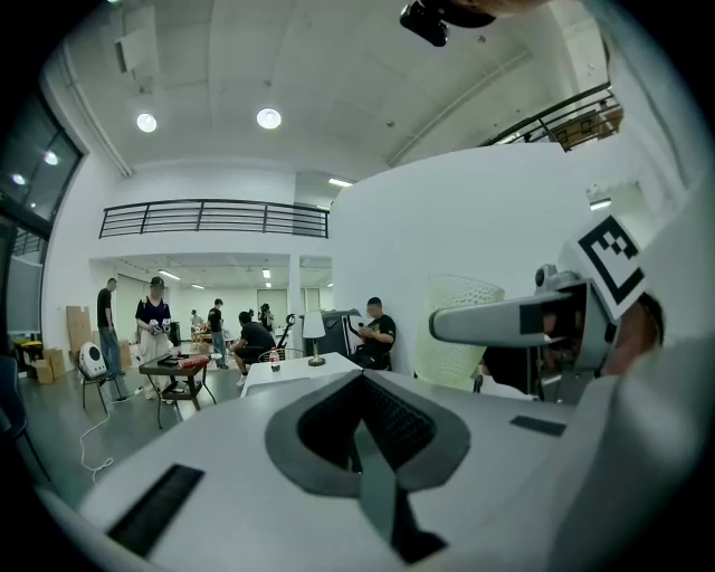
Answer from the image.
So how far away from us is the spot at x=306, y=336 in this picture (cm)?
110.0 cm.
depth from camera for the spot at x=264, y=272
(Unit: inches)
177.0 in.
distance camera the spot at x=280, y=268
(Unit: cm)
489.3 cm.
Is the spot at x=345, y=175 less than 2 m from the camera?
No.
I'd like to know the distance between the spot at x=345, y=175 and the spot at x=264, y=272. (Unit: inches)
144.2 in.
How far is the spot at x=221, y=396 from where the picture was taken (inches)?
71.3 in.
